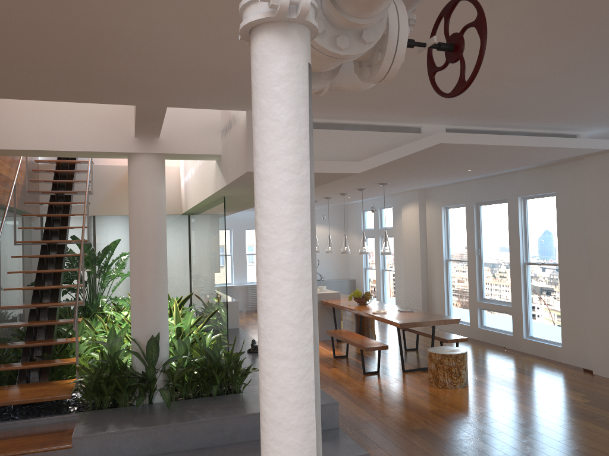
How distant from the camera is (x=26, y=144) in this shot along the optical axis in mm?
4373

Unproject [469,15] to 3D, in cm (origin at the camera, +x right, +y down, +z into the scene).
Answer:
(71, -92, 228)

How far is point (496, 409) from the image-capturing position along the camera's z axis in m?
5.30

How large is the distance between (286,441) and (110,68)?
252 centimetres

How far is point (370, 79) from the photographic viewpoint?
4.40 ft

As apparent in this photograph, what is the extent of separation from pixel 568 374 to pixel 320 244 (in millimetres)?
8026

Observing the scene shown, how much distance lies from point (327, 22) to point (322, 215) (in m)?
12.1

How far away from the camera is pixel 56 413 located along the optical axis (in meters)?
4.45

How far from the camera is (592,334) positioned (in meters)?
6.56

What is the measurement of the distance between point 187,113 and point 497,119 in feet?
8.82

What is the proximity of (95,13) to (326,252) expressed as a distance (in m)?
7.34

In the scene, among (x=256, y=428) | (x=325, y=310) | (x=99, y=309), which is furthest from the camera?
(x=325, y=310)

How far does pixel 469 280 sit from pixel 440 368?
11.0 feet

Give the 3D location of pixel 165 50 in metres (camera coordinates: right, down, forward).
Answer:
(-0.68, -0.87, 2.58)

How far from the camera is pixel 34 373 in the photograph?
16.3 ft

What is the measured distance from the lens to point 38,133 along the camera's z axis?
440cm

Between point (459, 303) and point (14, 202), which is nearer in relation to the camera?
point (14, 202)

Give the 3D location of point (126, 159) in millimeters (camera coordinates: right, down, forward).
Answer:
(-2965, -1143, 8779)

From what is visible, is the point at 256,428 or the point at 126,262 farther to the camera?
the point at 126,262

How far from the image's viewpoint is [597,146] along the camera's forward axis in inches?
191

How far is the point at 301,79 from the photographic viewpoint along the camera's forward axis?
34.9 inches

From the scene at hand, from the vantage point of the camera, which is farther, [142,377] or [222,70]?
[142,377]

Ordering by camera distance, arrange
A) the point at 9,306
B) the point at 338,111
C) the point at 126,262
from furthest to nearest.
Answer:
the point at 126,262
the point at 9,306
the point at 338,111
